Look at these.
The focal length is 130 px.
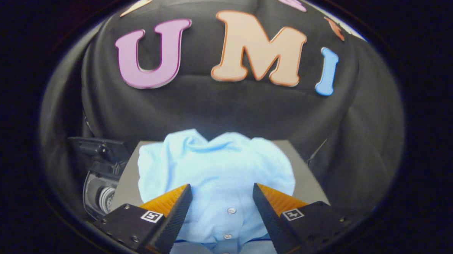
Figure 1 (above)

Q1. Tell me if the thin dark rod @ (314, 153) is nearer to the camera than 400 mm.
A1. no

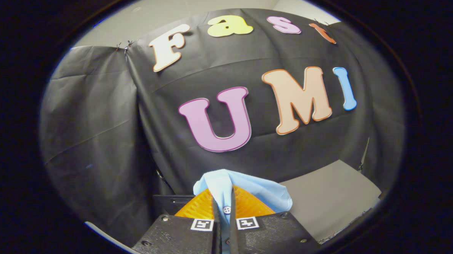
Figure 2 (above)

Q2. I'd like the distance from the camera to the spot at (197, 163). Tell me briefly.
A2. 595 mm from the camera.

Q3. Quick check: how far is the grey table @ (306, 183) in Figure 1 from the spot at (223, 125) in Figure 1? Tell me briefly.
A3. The distance is about 425 mm.

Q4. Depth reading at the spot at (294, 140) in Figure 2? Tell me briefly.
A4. I'd estimate 502 mm.

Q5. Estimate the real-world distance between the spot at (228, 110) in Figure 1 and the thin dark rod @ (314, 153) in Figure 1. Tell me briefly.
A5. That's roughly 850 mm.

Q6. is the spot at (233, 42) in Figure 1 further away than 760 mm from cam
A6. no

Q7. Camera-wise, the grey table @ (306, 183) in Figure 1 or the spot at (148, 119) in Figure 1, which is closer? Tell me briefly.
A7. It's the grey table @ (306, 183) in Figure 1.

